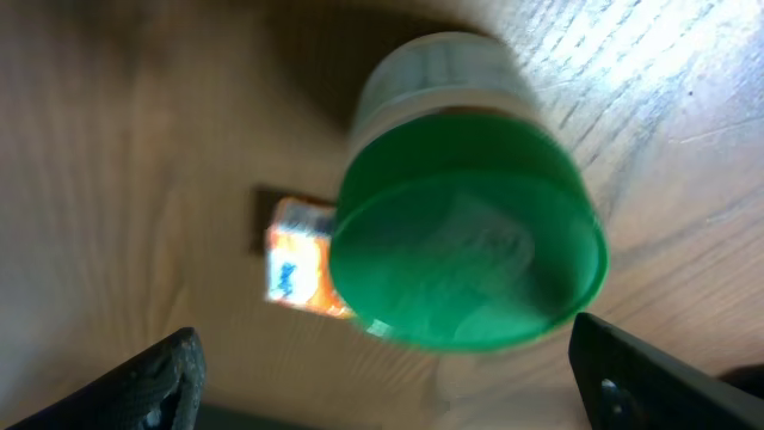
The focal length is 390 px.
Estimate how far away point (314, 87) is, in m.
0.154
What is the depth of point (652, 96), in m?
0.143
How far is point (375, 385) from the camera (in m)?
0.320
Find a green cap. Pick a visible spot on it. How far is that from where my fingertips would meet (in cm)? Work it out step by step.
Where the fingertips would meet: pixel (377, 355), depth ~ 9.5 cm
Green cap: pixel (468, 252), depth ~ 9.1 cm
Forward = object depth - fingertip depth = 9.1 - 9.5 = -0.4 cm
Right of the fingertips ~ 2.1 cm
Down from the fingertips ~ -2.6 cm
Straight-line distance = sqrt(forward**2 + right**2 + down**2) = sqrt((-0.4)**2 + 2.1**2 + (-2.6)**2) = 3.4 cm
